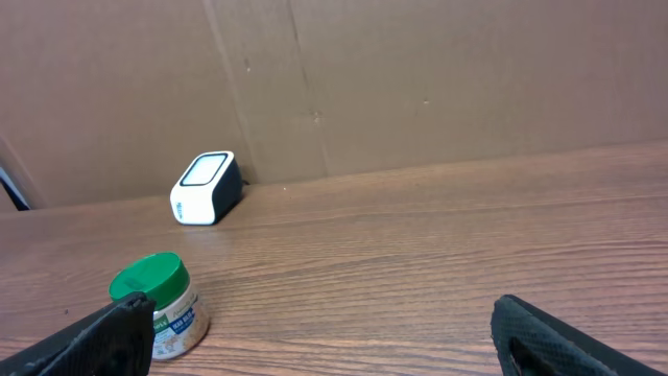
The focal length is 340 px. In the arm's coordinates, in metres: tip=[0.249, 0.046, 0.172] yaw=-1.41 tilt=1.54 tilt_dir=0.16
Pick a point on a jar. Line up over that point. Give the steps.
Jar: pixel (157, 276)
Where the gripper would land: below the image
Gap right in the image ≈ -0.187 m
Gap up in the image ≈ 0.173 m
Image right, in the arm's axes = (cos(yaw), sin(yaw)) = (cos(-1.41), sin(-1.41)) = (0.160, -0.987)
Image up, in the arm's axes = (-sin(yaw), cos(yaw)) = (0.987, 0.160)
Move = gap right × image right + gap up × image up = -0.187 × (0.160, -0.987) + 0.173 × (0.987, 0.160) = (0.141, 0.212) m
New position = tip + move = (0.249, 0.046) + (0.141, 0.212) = (0.390, 0.258) m
Distance to move = √(0.141² + 0.212²) = 0.255 m
Already lined up (within 0.02 m)? 0.255 ≥ 0.02, so no
